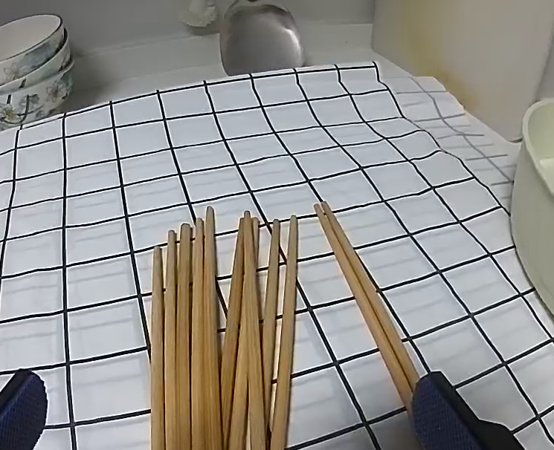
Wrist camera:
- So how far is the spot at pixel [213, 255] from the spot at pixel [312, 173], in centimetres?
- 12.2 cm.
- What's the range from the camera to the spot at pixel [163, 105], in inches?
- 16.5 in.
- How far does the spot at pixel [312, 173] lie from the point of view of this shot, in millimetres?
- 371 mm.
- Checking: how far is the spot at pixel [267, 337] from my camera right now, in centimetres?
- 24.6 cm.
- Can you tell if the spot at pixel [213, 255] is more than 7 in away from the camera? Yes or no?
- Yes.
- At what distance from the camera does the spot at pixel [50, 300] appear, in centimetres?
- 26.0 cm.
